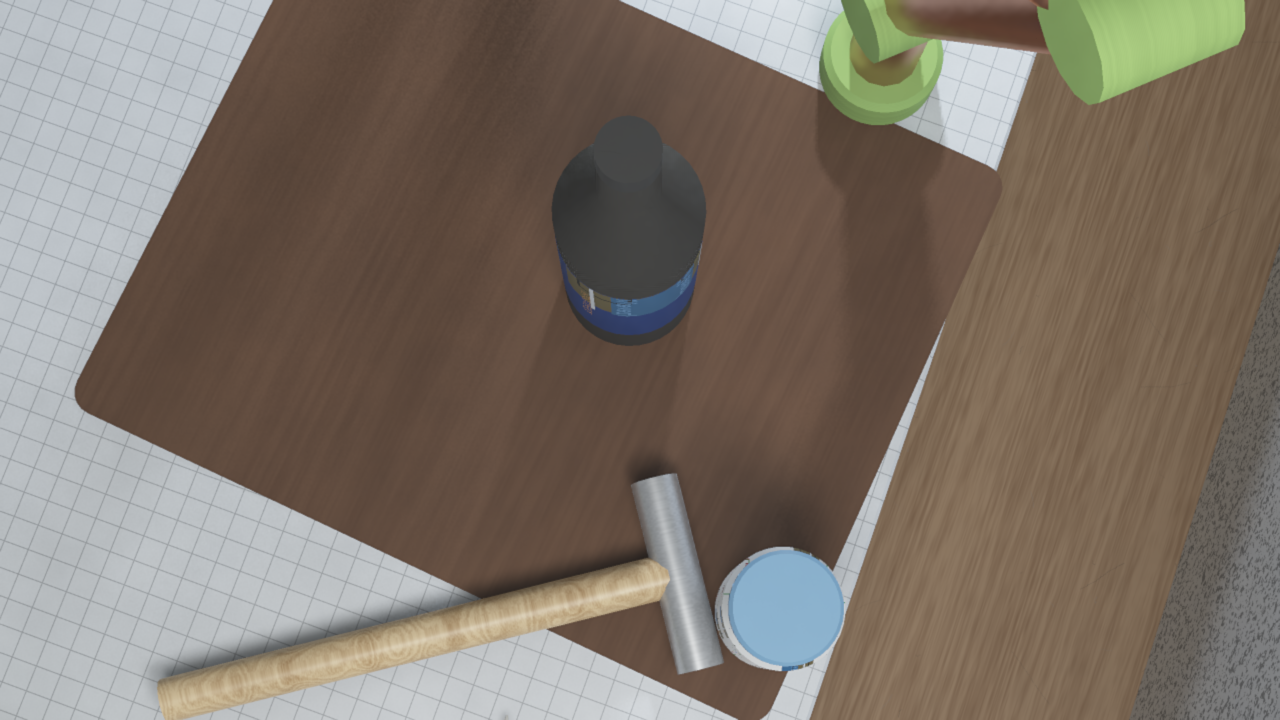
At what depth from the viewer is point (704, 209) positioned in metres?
0.930

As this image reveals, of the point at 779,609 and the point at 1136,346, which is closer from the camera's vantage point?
the point at 779,609

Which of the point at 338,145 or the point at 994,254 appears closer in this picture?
the point at 338,145

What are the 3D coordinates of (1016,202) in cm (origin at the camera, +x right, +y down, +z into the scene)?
(34.5, -14.4, 174.1)

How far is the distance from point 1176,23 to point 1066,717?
1089 mm

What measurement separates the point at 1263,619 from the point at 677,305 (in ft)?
2.018

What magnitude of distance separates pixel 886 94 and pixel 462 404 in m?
0.304

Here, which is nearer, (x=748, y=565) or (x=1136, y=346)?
(x=748, y=565)

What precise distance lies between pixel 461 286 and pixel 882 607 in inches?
27.74

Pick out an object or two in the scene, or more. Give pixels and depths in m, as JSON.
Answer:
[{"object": "bottle", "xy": [629, 233], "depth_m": 0.889}]

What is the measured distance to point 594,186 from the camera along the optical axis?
2.883 feet

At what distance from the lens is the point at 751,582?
0.973m

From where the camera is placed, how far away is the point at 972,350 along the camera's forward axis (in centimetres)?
172.0

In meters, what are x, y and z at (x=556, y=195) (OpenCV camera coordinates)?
(-0.041, -0.080, 0.928)

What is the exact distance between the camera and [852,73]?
1.099 m

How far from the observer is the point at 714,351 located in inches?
43.69

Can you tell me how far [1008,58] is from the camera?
44.79 inches

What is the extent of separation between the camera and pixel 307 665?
105.7 centimetres
